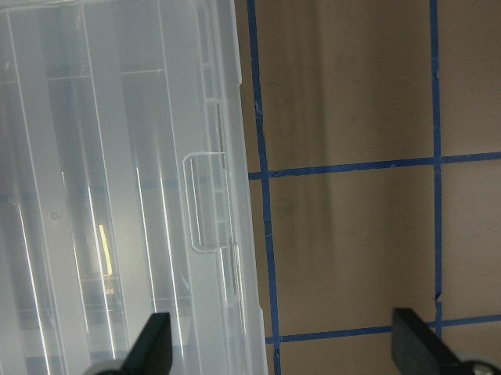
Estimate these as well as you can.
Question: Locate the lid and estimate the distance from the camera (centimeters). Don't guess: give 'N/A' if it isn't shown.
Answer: (118,196), 46.1 cm

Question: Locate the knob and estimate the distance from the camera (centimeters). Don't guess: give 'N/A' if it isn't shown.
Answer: N/A

